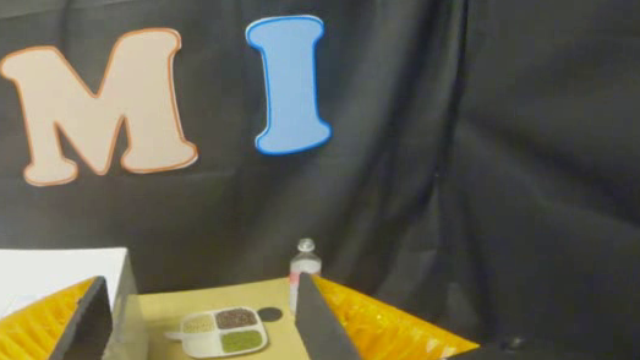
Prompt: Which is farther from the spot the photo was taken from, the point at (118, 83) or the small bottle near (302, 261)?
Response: The farther one is the small bottle near (302, 261).

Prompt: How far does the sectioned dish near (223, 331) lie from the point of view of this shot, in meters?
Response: Close to 0.685 m.

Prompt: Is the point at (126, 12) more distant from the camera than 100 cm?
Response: nope

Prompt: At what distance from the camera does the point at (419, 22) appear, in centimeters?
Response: Roughly 75.5 cm from the viewpoint.

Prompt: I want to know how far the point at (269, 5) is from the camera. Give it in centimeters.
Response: Maybe 67.9 cm.

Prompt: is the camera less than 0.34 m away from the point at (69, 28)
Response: nope

